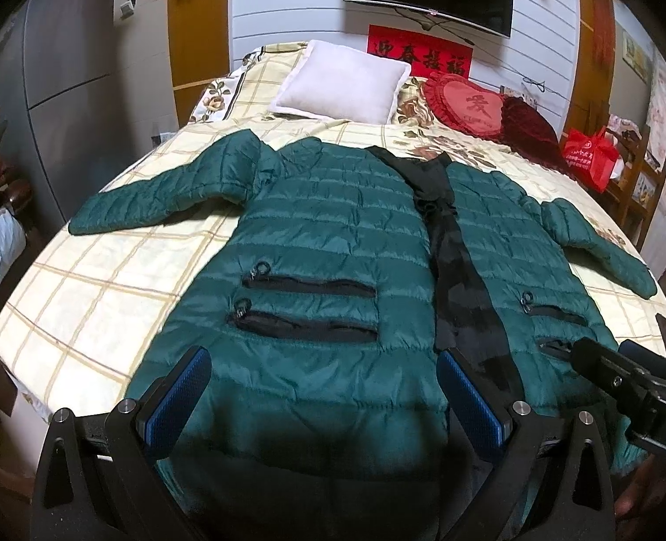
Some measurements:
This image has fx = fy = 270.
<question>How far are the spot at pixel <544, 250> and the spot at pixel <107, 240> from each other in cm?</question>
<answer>62.5 centimeters</answer>
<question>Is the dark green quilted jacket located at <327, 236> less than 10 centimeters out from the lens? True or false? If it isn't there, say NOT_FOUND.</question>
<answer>false</answer>
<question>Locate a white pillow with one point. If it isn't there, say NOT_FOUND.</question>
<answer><341, 93></answer>
